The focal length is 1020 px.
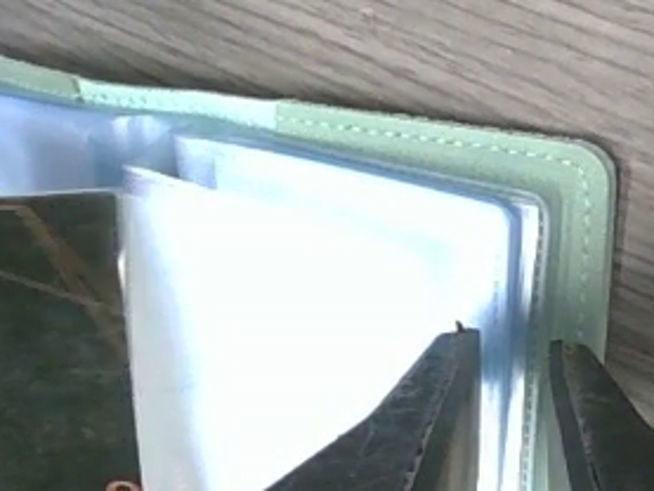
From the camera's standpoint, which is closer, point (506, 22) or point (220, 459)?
point (506, 22)

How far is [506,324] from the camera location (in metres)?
0.15

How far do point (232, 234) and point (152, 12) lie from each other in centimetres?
4.5

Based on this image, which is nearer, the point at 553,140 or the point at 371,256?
the point at 553,140

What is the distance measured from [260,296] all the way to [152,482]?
0.06 meters

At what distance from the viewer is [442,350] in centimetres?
13.9

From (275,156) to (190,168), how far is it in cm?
2.1

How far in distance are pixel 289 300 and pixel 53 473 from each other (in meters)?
0.06

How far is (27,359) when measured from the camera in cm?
19.0

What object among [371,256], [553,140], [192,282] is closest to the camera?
[553,140]

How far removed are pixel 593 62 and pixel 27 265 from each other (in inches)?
3.96

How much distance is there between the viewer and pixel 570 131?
141 mm

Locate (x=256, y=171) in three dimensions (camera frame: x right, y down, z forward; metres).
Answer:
(-0.011, -0.012, 0.174)

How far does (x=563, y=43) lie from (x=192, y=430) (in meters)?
0.10

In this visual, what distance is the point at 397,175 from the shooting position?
0.16m

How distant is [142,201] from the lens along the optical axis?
193 millimetres

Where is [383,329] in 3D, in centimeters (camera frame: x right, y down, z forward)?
(1.0, 1.3, 16.5)

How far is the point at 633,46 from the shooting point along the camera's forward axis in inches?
5.19

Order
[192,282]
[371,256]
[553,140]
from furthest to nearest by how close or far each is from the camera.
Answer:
[192,282] > [371,256] > [553,140]

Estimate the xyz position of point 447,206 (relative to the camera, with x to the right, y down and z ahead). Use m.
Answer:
(0.018, -0.006, 0.151)

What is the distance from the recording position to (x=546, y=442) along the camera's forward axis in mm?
153

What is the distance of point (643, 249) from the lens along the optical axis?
138mm
